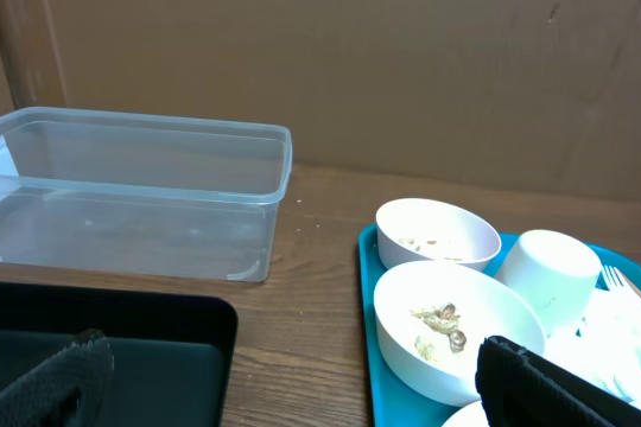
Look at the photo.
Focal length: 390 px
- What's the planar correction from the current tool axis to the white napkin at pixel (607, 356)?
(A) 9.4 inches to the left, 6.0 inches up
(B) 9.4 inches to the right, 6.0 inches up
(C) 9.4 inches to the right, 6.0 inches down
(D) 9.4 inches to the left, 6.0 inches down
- C
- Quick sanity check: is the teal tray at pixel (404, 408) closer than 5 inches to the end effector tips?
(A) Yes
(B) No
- B
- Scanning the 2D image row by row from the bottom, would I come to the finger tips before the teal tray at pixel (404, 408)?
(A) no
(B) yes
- A
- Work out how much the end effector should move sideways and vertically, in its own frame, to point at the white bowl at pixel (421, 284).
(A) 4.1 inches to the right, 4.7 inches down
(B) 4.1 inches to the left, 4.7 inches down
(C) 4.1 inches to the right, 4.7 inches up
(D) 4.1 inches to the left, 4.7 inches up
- A
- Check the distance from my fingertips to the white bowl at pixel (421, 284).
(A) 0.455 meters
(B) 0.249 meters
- B
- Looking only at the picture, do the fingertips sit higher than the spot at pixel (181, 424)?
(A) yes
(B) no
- A
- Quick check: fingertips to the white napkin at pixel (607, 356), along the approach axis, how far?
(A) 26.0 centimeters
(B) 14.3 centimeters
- B
